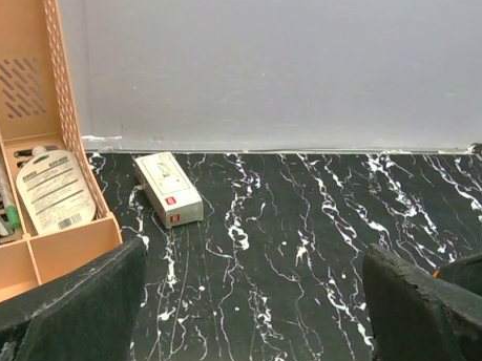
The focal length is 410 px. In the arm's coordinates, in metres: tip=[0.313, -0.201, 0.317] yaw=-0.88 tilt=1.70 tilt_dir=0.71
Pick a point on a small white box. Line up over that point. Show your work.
Small white box: at (174, 198)
Going straight down, the gripper lands: below the image
Error right in the image ≈ -0.053 m
Error up in the image ≈ 0.302 m
Image right, in the arm's axes = (cos(yaw), sin(yaw)) = (cos(-0.88), sin(-0.88)) = (0.637, -0.771)
Image up, in the arm's axes = (-sin(yaw), cos(yaw)) = (0.771, 0.637)
Move = error right × image right + error up × image up = -0.053 × (0.637, -0.771) + 0.302 × (0.771, 0.637) = (0.199, 0.233) m
New position = tip + move = (0.313, -0.201) + (0.199, 0.233) = (0.512, 0.032) m
Distance to move = √(0.199² + 0.233²) = 0.306 m
Lined up before the move (within 0.02 m)? 0.306 ≥ 0.02, so no
